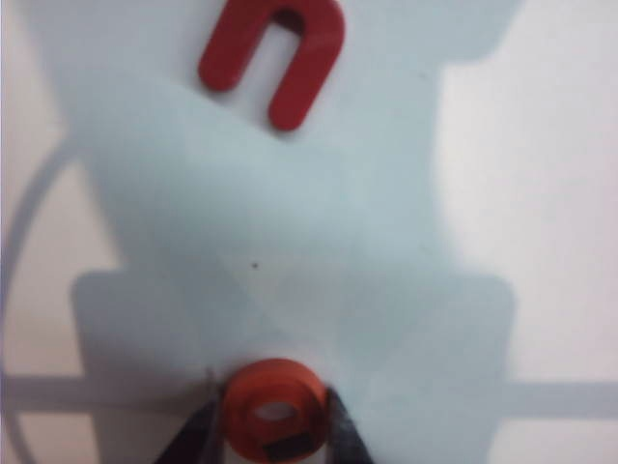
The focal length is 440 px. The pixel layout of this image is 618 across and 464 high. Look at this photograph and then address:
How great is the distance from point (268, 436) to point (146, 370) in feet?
0.098

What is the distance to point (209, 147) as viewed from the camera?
0.080 m

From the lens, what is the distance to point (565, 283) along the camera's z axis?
3.48 inches

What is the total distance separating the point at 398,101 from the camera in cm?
7.7

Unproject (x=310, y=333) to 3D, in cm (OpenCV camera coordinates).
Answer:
(-0.1, 2.1, 9.2)

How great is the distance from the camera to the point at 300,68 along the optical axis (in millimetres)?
73

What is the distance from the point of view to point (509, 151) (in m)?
0.080

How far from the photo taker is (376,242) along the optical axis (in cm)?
8.6

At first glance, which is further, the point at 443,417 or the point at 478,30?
the point at 443,417

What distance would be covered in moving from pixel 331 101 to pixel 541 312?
6.0 centimetres

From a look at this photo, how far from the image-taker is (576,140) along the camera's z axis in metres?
0.079

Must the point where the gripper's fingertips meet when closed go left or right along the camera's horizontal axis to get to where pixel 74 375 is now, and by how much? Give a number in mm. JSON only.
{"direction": "left", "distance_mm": 43}

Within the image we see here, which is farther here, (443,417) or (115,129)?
(443,417)

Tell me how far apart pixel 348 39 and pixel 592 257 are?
0.063 metres

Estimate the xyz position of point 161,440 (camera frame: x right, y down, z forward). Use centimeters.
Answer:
(-3.5, 4.8, 10.1)

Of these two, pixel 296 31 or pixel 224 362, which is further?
pixel 224 362

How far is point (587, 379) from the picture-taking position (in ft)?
0.315

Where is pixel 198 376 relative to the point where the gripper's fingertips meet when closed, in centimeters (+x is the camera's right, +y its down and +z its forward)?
(-1.6, -0.6, 0.0)

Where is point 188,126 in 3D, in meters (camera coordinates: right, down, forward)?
(-0.022, -0.019, 0.078)

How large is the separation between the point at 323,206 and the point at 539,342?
0.179 ft

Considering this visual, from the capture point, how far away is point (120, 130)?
0.079 m

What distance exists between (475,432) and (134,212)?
0.088 m

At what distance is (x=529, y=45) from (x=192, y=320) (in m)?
0.081

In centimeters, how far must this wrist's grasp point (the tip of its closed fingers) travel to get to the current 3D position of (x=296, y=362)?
1.1
